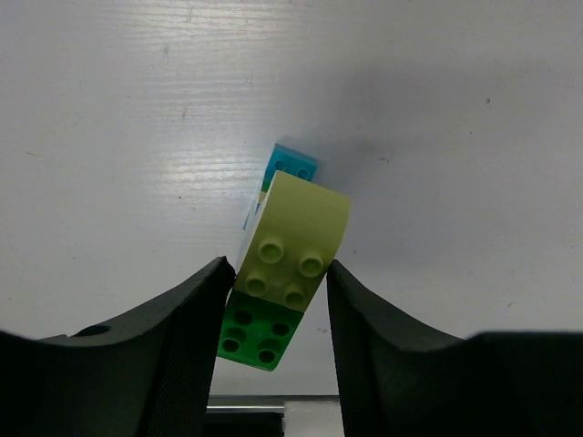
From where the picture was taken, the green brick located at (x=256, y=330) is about 5.8 inches away.
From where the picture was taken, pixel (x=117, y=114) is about 9.5 inches away.
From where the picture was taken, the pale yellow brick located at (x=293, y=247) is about 5.2 inches away.
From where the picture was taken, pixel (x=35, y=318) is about 12.4 inches away.
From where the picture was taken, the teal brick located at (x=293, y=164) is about 9.4 inches away.
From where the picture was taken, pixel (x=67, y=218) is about 10.8 inches away.
